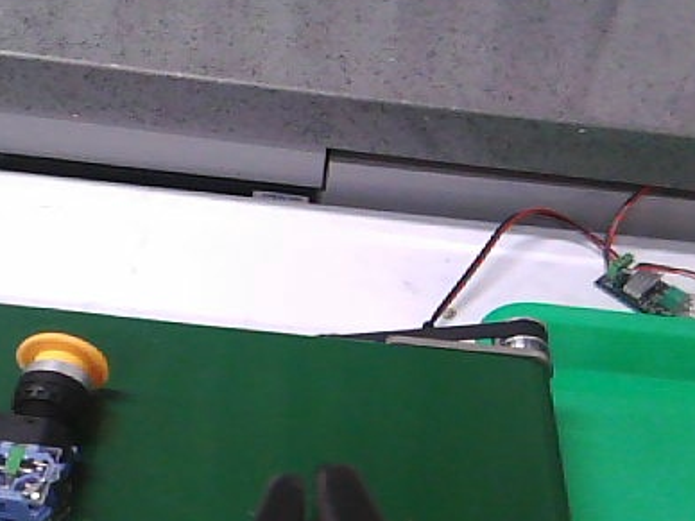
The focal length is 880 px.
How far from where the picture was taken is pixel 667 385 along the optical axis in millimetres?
505

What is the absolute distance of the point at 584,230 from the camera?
599 millimetres

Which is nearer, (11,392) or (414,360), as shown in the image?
(11,392)

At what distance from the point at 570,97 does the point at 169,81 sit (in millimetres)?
244

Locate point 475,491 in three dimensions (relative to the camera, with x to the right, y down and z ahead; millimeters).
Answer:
(52, 95, 361)

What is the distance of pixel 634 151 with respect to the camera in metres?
0.542

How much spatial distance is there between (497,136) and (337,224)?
0.117m

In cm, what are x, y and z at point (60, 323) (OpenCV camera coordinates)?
(-13.3, 2.9, 40.2)

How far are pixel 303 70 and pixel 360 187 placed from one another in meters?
0.090

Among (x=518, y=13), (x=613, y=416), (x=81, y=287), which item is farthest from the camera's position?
(x=518, y=13)

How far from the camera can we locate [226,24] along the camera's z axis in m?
0.578

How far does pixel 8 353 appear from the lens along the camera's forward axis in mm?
385

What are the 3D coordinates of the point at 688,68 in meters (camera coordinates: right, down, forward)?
(0.221, -0.124, 0.596)

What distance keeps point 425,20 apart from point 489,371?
29.4cm

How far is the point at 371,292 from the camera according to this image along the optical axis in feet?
1.770

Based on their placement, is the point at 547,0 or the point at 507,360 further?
the point at 547,0

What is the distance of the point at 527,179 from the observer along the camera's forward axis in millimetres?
582

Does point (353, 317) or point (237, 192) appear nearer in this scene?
point (353, 317)

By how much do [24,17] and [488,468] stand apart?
1.314ft

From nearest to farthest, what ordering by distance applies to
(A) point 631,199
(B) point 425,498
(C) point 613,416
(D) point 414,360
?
(B) point 425,498
(D) point 414,360
(C) point 613,416
(A) point 631,199

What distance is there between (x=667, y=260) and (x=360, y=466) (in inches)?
12.54

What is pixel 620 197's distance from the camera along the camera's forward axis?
585 mm

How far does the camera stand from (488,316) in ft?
1.614
